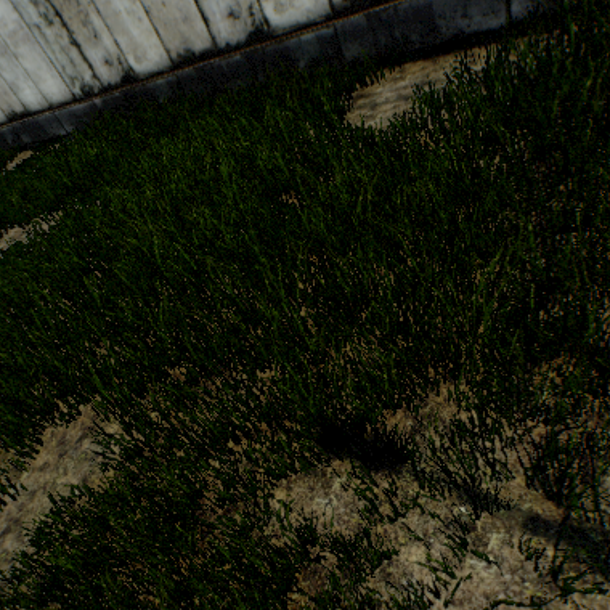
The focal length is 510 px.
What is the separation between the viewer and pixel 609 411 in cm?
308

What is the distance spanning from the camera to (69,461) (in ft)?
14.7

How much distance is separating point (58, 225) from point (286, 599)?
712 centimetres

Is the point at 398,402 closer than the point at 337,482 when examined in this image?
No

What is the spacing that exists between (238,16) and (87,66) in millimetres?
4508

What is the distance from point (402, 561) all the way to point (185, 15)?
9542 mm

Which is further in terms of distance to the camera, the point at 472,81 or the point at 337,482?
the point at 472,81

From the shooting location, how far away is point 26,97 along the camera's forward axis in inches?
526

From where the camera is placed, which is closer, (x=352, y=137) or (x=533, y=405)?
(x=533, y=405)

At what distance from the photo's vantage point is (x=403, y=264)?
433cm

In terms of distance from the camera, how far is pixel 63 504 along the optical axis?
411 cm

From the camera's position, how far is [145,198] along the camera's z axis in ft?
25.2

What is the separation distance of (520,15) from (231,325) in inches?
221

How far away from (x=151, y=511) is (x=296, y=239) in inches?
115

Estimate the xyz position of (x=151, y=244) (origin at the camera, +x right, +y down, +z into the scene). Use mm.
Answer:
(-1985, -738, 6539)

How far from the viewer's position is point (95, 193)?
28.1 feet

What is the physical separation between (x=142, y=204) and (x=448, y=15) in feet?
15.7

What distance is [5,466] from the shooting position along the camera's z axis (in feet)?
15.7

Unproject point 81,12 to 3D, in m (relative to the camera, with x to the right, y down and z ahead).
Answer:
(-4.48, -5.73, 10.42)

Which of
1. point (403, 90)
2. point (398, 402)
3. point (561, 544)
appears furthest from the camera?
point (403, 90)

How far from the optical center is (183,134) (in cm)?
917

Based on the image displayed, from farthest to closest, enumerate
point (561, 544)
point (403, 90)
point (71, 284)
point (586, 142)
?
point (403, 90), point (71, 284), point (586, 142), point (561, 544)

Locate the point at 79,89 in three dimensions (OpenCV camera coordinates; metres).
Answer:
(-5.31, -4.97, 12.12)
